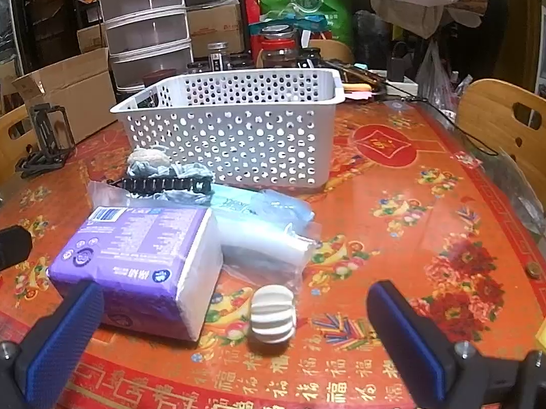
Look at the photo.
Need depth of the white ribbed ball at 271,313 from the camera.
207mm.

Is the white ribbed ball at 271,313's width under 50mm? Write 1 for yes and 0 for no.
1

